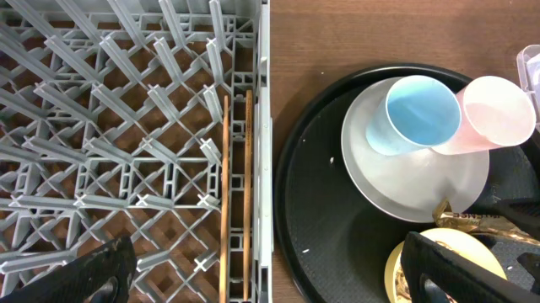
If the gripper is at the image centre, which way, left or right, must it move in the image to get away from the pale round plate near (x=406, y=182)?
left
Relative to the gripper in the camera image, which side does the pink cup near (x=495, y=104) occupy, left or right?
right
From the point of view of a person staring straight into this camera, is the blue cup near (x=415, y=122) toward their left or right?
left
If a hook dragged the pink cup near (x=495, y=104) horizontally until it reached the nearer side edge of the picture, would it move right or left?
right
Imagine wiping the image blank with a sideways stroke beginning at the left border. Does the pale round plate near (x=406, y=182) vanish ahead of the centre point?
no
